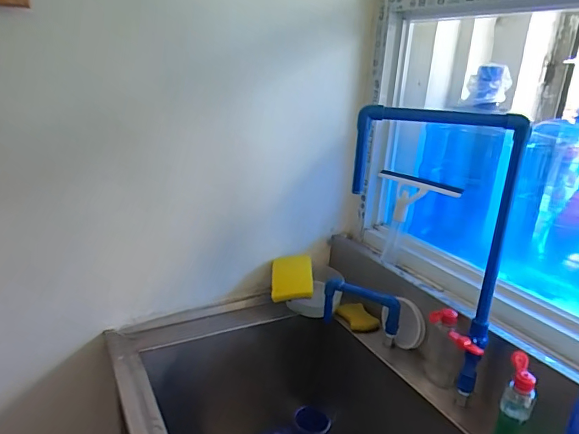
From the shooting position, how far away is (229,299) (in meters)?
1.081

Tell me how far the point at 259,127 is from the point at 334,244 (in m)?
0.388

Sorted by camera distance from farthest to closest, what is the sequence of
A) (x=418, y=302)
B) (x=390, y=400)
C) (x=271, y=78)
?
(x=390, y=400), (x=271, y=78), (x=418, y=302)

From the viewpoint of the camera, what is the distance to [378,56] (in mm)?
1079

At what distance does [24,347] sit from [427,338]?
2.551 feet

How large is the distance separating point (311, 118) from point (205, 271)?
1.529 feet

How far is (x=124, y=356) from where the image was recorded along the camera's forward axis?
33.61 inches

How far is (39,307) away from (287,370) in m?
0.631

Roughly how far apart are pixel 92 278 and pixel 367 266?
607 millimetres

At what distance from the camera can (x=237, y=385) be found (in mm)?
1113

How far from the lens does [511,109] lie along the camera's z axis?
117.9 cm

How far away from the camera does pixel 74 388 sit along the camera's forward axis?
3.065 ft

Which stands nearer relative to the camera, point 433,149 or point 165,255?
point 165,255

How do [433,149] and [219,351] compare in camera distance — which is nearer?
[219,351]

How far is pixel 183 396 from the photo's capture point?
1016 millimetres

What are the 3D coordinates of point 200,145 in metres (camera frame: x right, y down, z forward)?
(-0.194, -0.156, 0.965)

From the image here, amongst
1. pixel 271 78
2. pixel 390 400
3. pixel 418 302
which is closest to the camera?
pixel 418 302

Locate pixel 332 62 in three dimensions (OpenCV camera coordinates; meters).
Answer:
(0.107, -0.385, 1.098)

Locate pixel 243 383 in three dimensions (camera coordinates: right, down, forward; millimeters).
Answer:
(-118, 423, 1123)

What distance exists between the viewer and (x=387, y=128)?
1125 millimetres

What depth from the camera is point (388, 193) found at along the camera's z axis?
119.7cm

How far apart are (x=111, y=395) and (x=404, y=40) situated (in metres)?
1.069

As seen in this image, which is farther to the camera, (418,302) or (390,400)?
(390,400)
